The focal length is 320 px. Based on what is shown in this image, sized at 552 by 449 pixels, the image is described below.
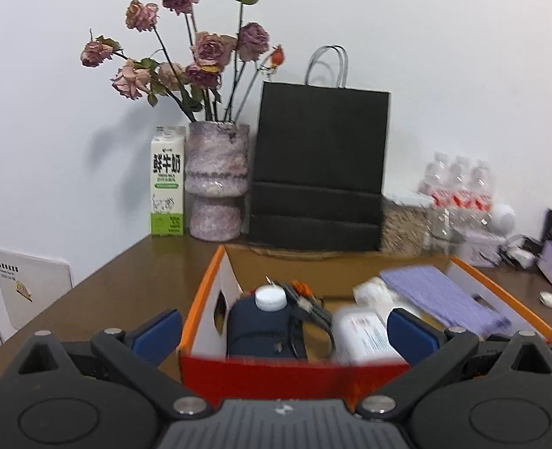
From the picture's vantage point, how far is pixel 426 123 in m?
0.674

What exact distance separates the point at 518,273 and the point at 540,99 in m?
0.499

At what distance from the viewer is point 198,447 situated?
0.045 metres

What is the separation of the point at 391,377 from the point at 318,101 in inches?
20.65

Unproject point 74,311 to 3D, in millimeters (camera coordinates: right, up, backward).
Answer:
(-258, -108, -342)

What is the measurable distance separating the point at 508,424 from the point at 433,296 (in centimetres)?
28.8

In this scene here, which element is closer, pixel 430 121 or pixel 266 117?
pixel 266 117

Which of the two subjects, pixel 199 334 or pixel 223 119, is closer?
pixel 199 334

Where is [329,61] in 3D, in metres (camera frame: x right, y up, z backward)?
(0.118, 0.371, -0.660)

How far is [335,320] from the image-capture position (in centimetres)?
27.0

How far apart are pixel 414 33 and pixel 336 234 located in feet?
1.720

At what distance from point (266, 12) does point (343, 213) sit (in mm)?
503

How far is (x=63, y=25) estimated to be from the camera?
0.670m

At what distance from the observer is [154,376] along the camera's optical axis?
0.068 meters

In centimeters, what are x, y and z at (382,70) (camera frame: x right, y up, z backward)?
(24.2, 35.7, -65.5)

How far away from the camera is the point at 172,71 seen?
598 mm

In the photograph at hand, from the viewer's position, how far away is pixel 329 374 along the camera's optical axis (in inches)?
7.55

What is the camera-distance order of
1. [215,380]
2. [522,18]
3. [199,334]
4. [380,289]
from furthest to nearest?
[522,18] → [380,289] → [199,334] → [215,380]

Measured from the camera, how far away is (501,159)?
0.671 metres

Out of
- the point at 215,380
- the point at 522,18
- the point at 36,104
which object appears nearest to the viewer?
the point at 215,380

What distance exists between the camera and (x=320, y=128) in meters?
0.599

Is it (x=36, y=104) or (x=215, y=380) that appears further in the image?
(x=36, y=104)

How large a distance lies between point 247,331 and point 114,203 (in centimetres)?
66.4
